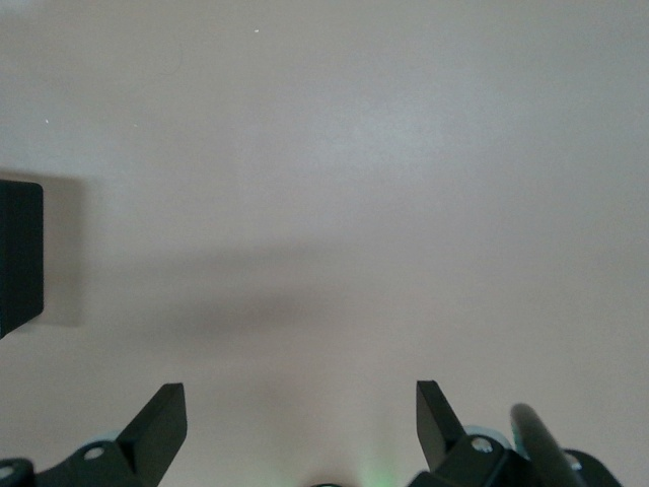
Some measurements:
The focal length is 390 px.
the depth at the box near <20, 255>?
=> It's about 59.6 centimetres away.
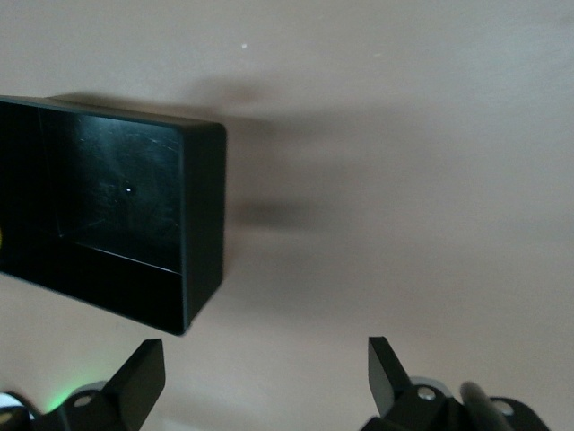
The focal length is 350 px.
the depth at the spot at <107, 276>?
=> It's about 46.2 centimetres away.
